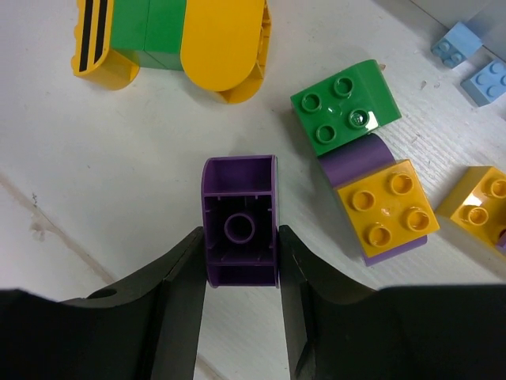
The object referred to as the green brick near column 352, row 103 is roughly 4.5 cm long.
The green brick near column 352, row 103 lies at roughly 14.4 cm from the camera.
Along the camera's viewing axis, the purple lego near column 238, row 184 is 14.7 cm out.
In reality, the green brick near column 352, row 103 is 3.1 cm wide.
